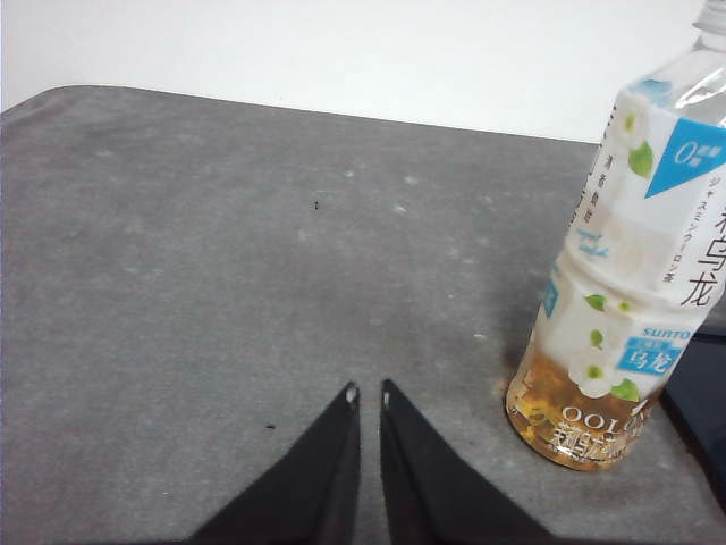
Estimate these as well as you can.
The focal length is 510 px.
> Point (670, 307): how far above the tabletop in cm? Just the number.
10.3
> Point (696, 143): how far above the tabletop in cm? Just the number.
16.4
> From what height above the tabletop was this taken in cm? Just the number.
21.1
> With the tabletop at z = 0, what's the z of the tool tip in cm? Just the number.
11.9
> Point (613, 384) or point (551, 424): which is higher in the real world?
point (613, 384)
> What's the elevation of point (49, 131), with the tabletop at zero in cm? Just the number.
0.0
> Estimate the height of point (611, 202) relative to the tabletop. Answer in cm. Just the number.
13.4
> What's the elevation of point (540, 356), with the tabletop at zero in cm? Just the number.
5.0
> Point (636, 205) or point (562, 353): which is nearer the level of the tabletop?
point (562, 353)
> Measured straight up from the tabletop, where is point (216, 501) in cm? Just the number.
0.0
